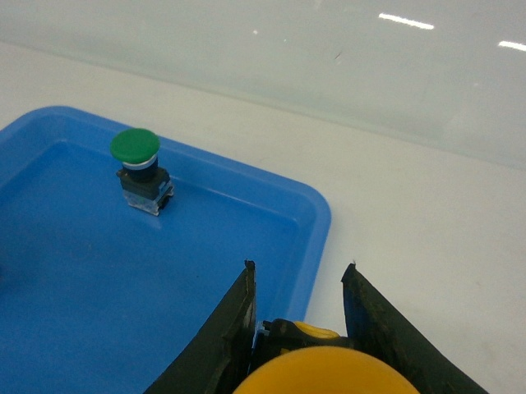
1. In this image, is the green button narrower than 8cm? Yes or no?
yes
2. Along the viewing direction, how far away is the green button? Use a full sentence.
The picture puts the green button at a depth of 25.3cm.
